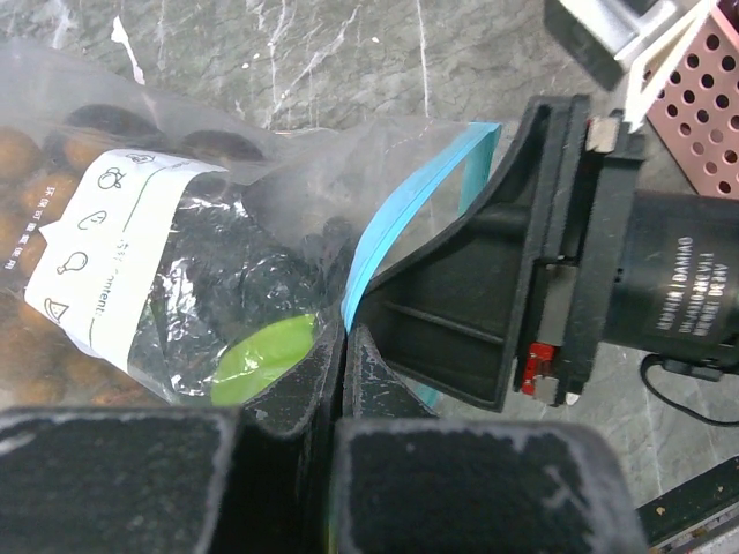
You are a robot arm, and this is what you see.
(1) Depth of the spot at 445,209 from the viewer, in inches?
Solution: The spot at 445,209 sits about 11.6 in away.
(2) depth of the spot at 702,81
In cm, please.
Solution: About 26.5 cm from the camera.
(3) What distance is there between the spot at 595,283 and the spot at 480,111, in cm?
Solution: It comes to 21.5 cm.
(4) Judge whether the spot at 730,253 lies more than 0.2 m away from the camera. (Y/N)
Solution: N.
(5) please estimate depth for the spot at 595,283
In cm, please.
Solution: I'd say 13.2 cm.
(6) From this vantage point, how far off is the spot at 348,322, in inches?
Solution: It's 5.5 in away.
